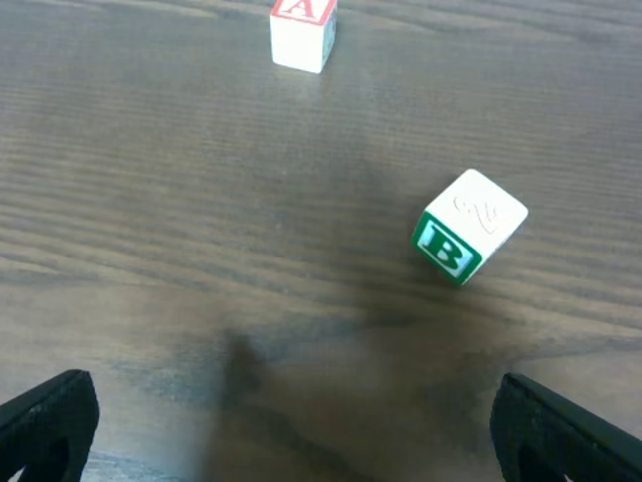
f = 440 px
Prompt: Determine whether the surface at (404, 445) is located at a distance greater than 200 millimetres from the camera.
Response: no

Prompt: Determine whether the surface at (107, 410) is located at a distance greater than 340 millimetres from the camera.
Response: no

Prompt: Determine whether the surface at (216, 56) is located at a distance greater than 400 millimetres from the camera.
Response: no

Prompt: Determine whether the surface at (199, 371) is located at a distance greater than 110 millimetres from the camera.
Response: yes

